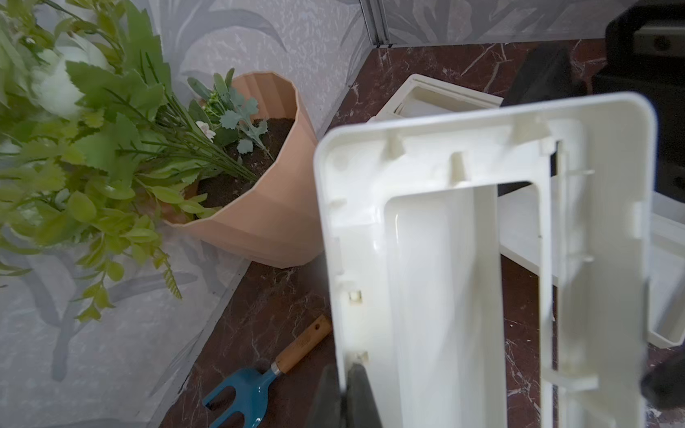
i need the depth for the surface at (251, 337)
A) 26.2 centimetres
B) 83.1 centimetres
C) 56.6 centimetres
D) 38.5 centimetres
D

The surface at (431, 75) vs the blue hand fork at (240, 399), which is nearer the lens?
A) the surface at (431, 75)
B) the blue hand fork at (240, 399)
B

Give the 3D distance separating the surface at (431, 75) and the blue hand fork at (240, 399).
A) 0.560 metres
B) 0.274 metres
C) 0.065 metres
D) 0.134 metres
A

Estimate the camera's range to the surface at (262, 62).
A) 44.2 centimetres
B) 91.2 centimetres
A

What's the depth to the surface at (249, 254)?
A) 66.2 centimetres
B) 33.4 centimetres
B

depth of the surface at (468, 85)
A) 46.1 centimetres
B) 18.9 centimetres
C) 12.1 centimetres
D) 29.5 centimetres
A

